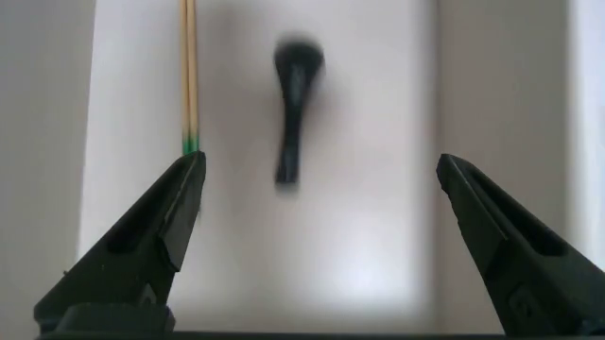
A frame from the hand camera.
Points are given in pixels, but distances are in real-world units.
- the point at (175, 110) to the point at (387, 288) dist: 26.4 cm
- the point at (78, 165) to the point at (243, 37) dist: 18.9 cm
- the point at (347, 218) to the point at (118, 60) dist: 25.8 cm
